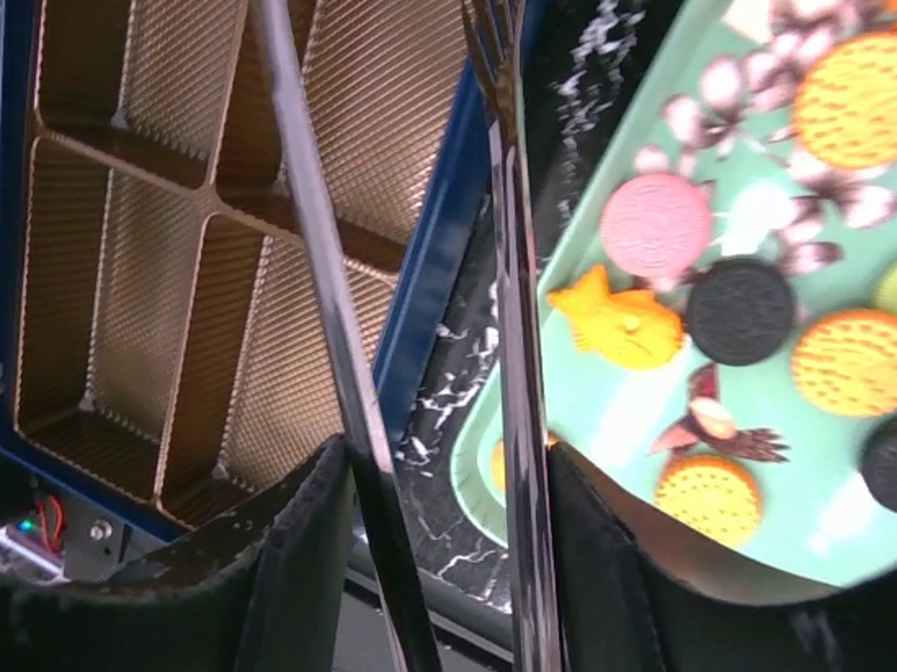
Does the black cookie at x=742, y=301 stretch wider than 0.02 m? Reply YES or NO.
YES

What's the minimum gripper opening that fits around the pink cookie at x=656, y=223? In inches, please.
1.8 in

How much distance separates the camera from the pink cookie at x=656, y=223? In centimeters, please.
27.8 cm

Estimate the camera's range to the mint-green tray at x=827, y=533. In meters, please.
0.303 m

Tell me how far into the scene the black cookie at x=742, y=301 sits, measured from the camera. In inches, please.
10.6 in

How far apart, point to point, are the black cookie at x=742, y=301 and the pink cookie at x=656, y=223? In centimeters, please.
5.0 cm

